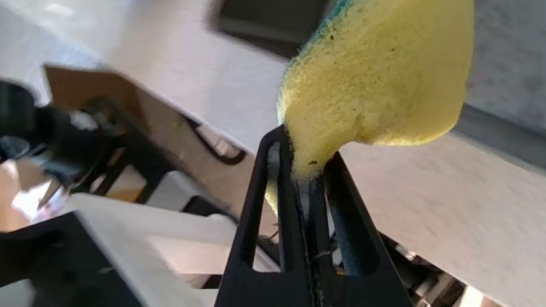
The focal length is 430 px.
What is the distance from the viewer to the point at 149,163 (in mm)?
574

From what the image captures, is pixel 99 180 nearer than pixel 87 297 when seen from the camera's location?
No

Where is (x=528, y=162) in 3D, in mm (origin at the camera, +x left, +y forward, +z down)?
(-183, 316, 6)

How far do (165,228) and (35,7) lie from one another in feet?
1.905

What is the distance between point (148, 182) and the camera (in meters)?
0.563

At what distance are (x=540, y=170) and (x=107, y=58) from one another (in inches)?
21.01

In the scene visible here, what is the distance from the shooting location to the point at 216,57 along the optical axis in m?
0.480

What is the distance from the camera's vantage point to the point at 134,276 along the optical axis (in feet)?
0.839

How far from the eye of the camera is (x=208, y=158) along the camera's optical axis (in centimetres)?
170.7

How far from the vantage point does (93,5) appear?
24.46 inches

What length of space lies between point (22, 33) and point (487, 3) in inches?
107.00

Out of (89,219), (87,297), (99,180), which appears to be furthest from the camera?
(99,180)

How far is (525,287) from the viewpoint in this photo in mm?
310

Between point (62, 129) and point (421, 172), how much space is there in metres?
0.443

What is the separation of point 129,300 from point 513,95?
0.451 m

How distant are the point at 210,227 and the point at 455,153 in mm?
241

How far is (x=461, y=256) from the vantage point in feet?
1.103

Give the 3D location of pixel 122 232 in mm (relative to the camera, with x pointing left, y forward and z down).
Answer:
(106, 298, 55)

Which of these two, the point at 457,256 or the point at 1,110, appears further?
the point at 1,110

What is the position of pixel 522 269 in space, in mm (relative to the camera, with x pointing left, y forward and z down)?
(-177, 311, 82)

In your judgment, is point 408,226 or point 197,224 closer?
point 408,226

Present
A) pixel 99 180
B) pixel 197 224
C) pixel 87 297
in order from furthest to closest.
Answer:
1. pixel 99 180
2. pixel 197 224
3. pixel 87 297

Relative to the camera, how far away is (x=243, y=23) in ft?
1.782
